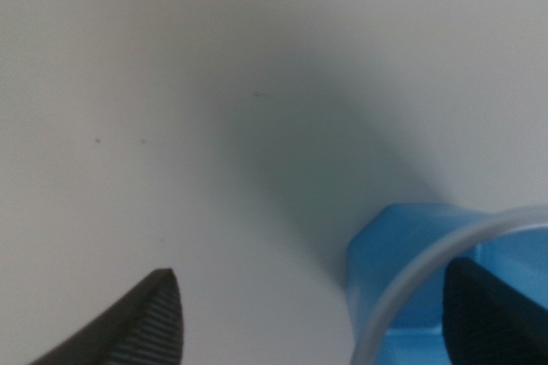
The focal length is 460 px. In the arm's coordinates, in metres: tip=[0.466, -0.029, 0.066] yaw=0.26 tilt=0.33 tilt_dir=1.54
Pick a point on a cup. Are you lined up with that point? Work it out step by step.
Cup: pixel (402, 252)
Spot straight below the gripper: (304, 257)
Offset right in the picture ≈ 0.033 m
Offset up in the picture ≈ 0.002 m
Picture right, in the arm's axes = (cos(yaw), sin(yaw)) = (cos(0.26), sin(0.26)) = (0.966, 0.257)
Picture up, in the arm's axes = (-sin(yaw), cos(yaw)) = (-0.257, 0.966)
Move = offset right · picture right + offset up · picture up = 0.033 · (0.966, 0.257) + 0.002 · (-0.257, 0.966) = (0.031, 0.010) m
Goal = tip + move = (0.466, -0.029) + (0.031, 0.010) = (0.497, -0.019) m
Distance to move = √(0.031² + 0.010²) = 0.033 m
Lined up (within 0.02 m)? 0.033 ≥ 0.02, so no
